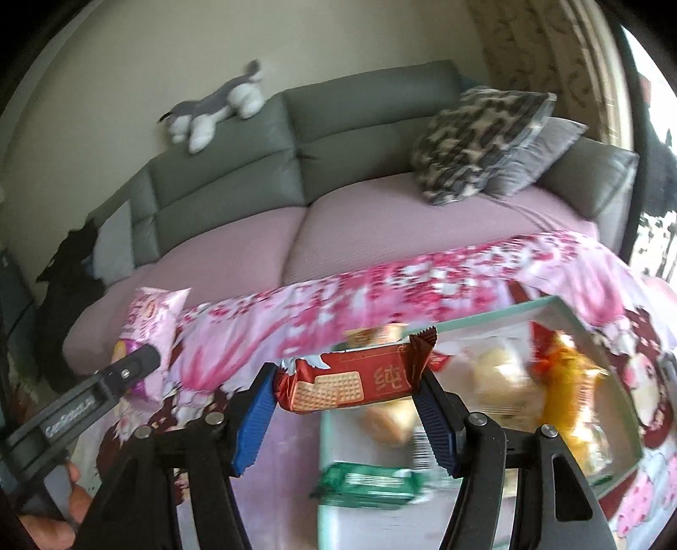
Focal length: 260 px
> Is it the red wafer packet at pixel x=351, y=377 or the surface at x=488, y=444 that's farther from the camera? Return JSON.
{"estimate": "red wafer packet at pixel x=351, y=377"}
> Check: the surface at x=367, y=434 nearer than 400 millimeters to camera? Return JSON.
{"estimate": true}
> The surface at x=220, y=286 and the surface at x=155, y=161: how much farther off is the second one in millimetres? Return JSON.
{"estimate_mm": 375}
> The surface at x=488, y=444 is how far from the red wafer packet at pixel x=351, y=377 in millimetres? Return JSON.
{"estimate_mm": 63}
